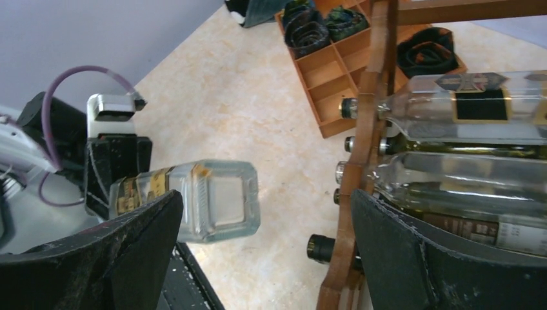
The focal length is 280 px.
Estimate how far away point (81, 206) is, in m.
0.685
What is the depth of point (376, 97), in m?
0.262
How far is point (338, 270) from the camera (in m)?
0.213
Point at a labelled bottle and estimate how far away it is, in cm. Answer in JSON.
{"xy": [473, 108], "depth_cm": 28.8}
